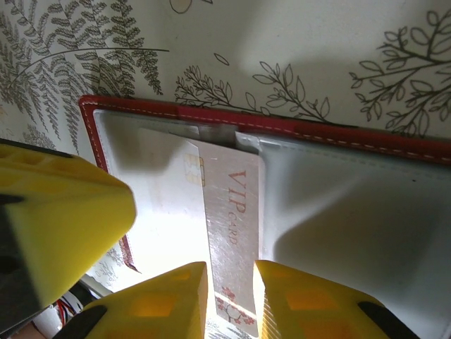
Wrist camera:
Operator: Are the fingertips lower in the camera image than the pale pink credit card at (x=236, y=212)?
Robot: yep
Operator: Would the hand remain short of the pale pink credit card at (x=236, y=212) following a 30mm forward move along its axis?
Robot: nope
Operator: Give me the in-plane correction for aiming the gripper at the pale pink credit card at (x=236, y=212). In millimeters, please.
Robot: right 2mm, up 16mm
